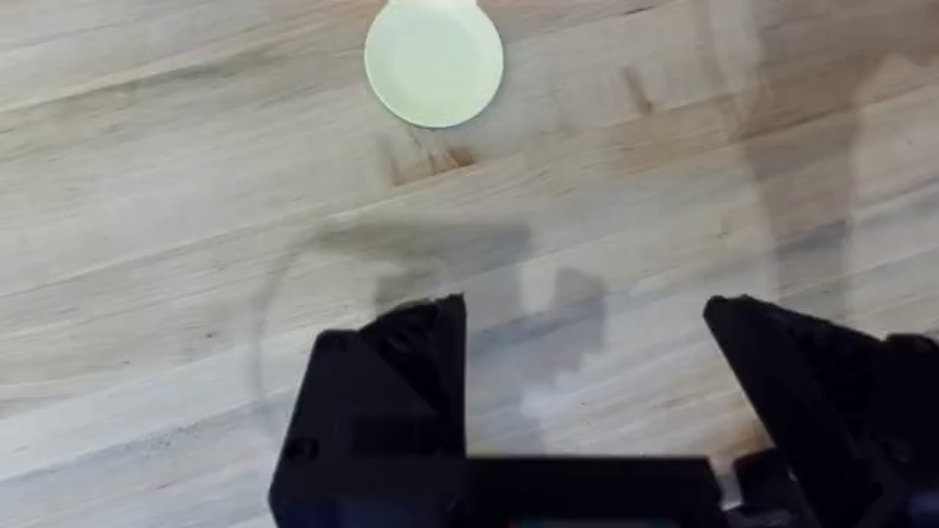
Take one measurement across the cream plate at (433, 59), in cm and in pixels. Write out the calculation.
Real size ≈ 11.5 cm
Edges: (364, 64), (503, 64)
Size in the image = 503 − 364 = 139 px
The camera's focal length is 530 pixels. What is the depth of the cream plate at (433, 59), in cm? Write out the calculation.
Distance from the camera = focal length × real size ÷ size in the image = 530 × 11.5 ÷ 139 = 43.8 cm
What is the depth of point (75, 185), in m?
0.42
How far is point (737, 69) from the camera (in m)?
0.48
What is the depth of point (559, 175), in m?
0.46
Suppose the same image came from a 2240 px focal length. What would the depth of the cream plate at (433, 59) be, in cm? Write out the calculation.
Distance from the camera = focal length × real size ÷ size in the image = 2240 × 11.5 ÷ 139 = 185.3 cm
